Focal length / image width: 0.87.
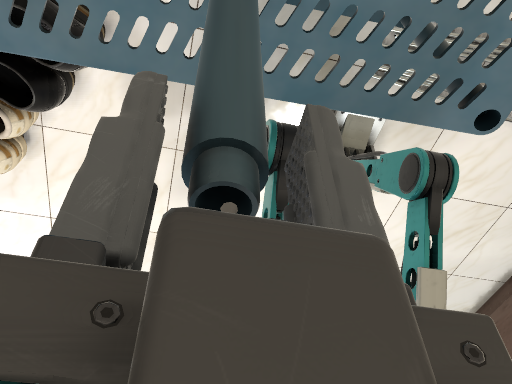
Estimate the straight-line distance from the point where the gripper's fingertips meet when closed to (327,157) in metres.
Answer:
0.042

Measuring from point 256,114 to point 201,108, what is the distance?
1.8 cm

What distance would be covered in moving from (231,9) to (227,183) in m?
0.116

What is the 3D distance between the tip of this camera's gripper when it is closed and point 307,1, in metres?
0.201

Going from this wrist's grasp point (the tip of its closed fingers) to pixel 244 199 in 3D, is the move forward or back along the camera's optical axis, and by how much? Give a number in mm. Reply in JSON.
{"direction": "back", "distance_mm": 19}

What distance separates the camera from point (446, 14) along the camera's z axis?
1.068ft

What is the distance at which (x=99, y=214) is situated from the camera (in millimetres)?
92

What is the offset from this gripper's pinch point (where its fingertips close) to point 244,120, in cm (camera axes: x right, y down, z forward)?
(0.5, 0.2, -1.8)

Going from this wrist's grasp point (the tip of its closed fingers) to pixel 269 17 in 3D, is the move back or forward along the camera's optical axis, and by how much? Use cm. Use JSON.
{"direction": "forward", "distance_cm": 16.8}

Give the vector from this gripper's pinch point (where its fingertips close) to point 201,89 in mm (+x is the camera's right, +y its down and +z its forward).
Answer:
(-10, -12, 0)

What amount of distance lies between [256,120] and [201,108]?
18mm

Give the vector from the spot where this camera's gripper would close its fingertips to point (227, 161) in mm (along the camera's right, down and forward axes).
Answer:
(1, 15, -30)

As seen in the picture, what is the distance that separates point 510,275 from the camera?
4.651ft

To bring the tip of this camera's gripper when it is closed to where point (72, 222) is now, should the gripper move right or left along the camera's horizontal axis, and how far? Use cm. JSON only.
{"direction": "left", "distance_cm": 2.8}

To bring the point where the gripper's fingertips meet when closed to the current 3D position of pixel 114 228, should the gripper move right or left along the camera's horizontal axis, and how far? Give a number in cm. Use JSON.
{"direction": "left", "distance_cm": 2.0}

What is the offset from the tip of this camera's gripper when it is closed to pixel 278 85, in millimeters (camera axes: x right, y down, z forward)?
(27, -62, 205)

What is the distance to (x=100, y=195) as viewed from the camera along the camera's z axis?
0.096 m

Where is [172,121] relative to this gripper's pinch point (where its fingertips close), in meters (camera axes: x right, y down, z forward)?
(-0.180, -0.135, 0.855)

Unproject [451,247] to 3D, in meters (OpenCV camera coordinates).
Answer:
(0.576, 0.164, 1.321)

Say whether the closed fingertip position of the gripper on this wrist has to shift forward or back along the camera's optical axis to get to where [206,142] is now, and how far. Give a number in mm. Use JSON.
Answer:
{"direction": "back", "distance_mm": 26}
